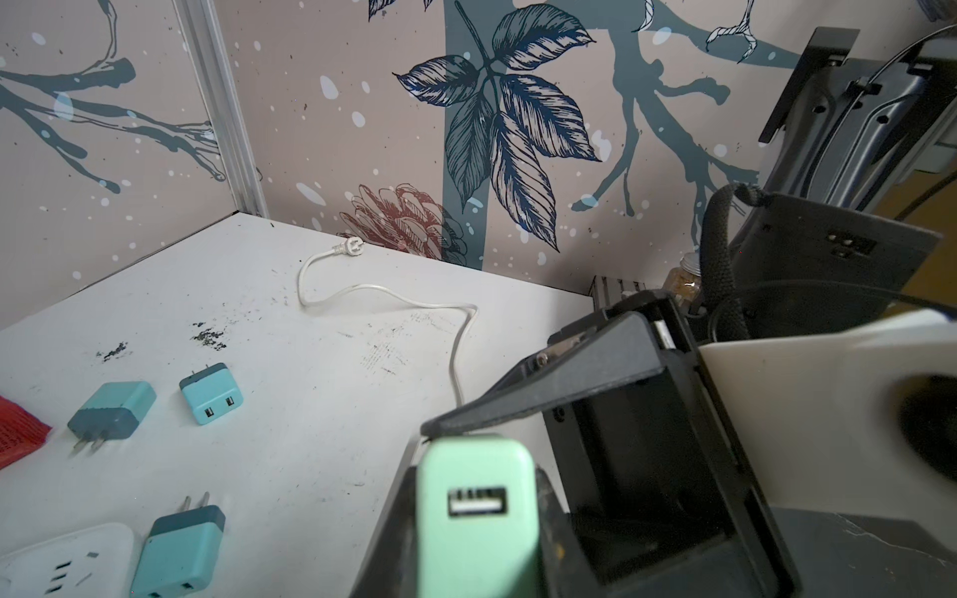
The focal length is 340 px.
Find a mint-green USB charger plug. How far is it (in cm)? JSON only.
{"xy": [476, 503], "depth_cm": 6.8}
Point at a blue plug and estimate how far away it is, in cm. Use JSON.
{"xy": [181, 551], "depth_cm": 23.7}
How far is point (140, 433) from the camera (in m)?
0.322
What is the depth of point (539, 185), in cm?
56.1
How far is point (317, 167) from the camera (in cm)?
64.3
